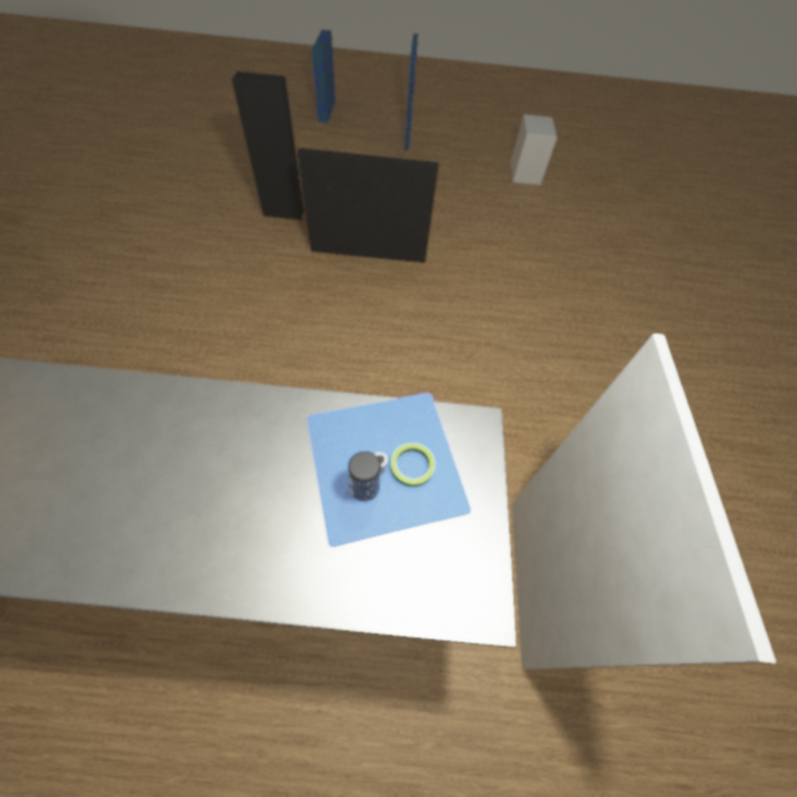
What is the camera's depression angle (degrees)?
57

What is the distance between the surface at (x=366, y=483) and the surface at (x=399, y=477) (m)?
0.121

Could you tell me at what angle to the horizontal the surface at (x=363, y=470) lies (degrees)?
1

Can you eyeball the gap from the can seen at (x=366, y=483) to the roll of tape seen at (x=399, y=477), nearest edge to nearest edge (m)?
0.036

